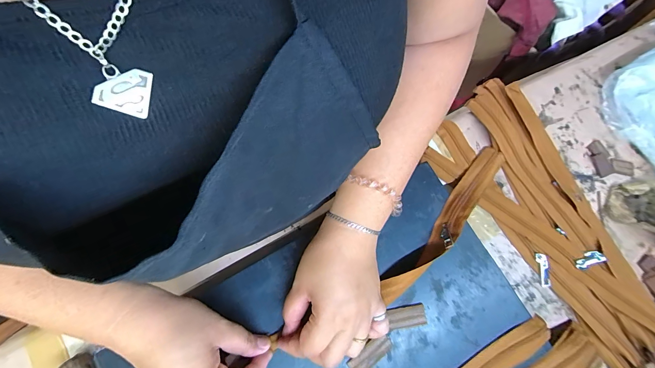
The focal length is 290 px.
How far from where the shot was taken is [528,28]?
526 mm

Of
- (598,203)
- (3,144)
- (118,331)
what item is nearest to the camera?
(3,144)

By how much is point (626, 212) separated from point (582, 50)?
0.331 metres

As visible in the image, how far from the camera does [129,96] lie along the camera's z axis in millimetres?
125

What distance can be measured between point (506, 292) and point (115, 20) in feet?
1.319

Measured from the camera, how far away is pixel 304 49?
0.130 meters

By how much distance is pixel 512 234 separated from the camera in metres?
0.365

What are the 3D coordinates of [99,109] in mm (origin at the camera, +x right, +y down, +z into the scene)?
(-96, -31, 123)

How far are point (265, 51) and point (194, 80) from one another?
34 millimetres

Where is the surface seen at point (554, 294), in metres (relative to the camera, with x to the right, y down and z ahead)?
(0.274, 0.134, 0.354)

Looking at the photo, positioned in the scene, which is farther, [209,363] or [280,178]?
[209,363]

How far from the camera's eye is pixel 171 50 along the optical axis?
0.406 ft

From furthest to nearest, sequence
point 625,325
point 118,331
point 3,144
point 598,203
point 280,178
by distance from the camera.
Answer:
point 598,203, point 625,325, point 118,331, point 280,178, point 3,144

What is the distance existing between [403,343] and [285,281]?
0.140 m

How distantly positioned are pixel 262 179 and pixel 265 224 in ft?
0.138

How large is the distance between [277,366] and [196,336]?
97mm

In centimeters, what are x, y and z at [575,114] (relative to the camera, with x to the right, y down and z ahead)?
(34.8, -9.7, 41.1)

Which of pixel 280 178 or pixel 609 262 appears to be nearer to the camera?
pixel 280 178

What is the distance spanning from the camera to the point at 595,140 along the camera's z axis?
0.406 m

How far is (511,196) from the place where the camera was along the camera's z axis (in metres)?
0.378

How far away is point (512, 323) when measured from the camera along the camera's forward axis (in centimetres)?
32.1

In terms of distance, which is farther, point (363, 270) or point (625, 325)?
point (625, 325)

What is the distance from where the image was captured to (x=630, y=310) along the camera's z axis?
340 millimetres
